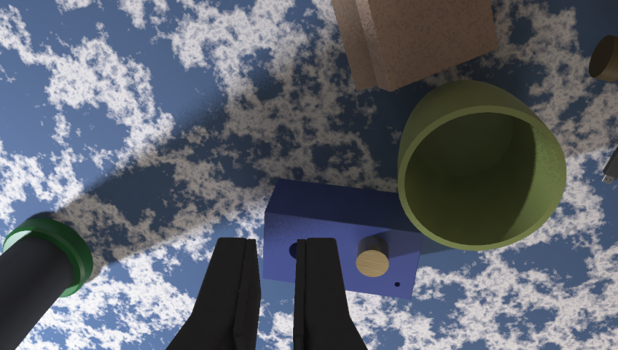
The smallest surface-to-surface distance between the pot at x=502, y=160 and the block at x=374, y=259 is 0.016 m.
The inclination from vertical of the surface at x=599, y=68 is 1°.
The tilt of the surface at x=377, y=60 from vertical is 25°.
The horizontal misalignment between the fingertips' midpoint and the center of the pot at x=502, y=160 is 0.124 m.
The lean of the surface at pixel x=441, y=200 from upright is 7°.
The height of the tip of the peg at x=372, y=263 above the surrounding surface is 0.020 m.
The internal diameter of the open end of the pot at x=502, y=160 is 0.099 m.
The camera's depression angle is 63°.
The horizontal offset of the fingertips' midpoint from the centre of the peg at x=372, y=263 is 0.168 m.
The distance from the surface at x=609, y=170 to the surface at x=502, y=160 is 0.085 m.
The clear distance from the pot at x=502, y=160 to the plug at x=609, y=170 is 0.074 m.
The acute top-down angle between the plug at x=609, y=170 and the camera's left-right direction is 75°.
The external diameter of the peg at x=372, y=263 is 0.025 m.
